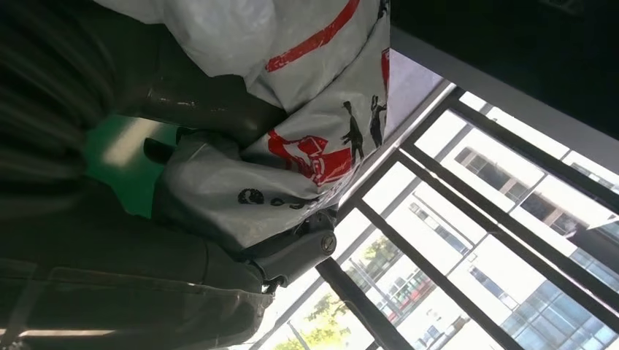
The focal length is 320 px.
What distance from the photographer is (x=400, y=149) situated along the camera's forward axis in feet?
9.219

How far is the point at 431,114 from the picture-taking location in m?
2.780
